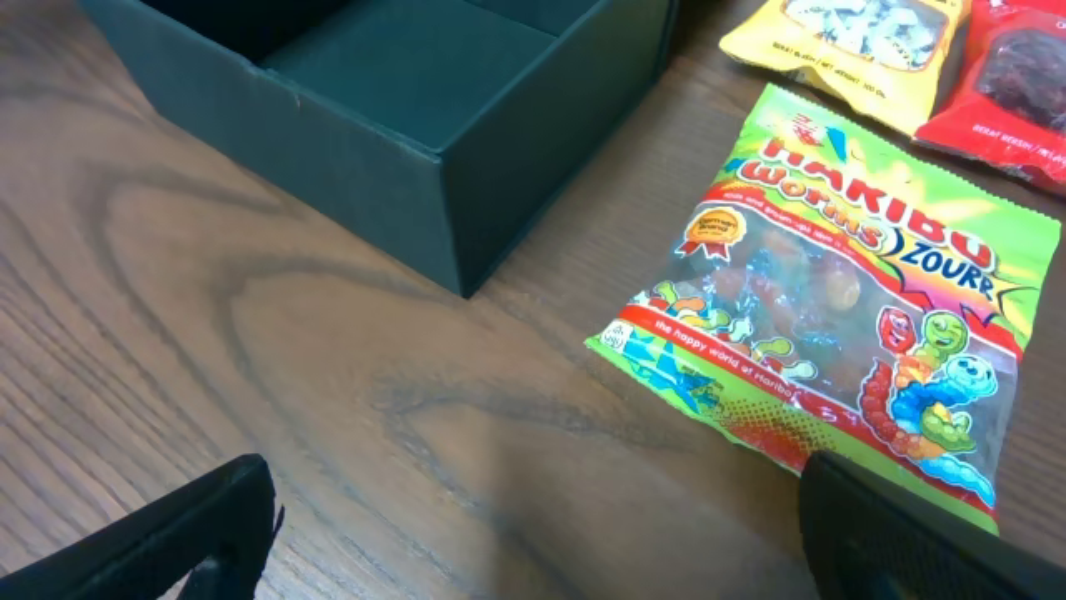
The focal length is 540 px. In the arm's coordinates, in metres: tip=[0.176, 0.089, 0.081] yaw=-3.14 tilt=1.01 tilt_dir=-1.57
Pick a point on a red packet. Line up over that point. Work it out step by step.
Red packet: pixel (1001, 122)
Going straight down, the gripper lands at: (528, 568)
Offset right in the picture ≈ 0.216 m
Offset up in the picture ≈ 0.182 m
Picture right, in the arm's axes = (cos(yaw), sin(yaw)) = (cos(-3.14), sin(-3.14)) = (-1.000, -0.002)
Picture up, in the arm's axes = (-sin(yaw), cos(yaw)) = (0.002, -1.000)
Move = offset right × picture right + offset up × picture up = 0.216 × (-1.000, -0.002) + 0.182 × (0.002, -1.000) = (-0.216, -0.182) m
New position = tip + move = (0.176, 0.089) + (-0.216, -0.182) = (-0.040, -0.093) m
Distance to move = √((-0.216)² + (-0.182)²) = 0.282 m
Lined up to begin with (within 0.02 m)? 0.282 ≥ 0.02, so no
